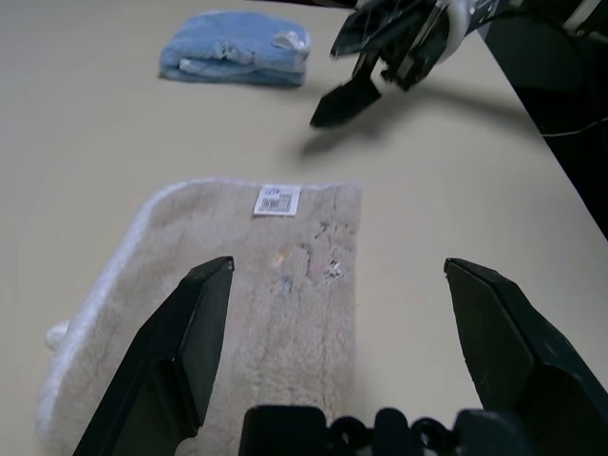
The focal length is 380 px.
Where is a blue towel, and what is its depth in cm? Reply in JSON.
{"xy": [222, 47], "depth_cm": 40.9}
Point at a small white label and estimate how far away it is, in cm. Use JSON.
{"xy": [277, 199], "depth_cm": 28.1}
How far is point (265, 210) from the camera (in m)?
0.27
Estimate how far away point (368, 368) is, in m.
0.20
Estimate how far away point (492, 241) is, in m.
0.27
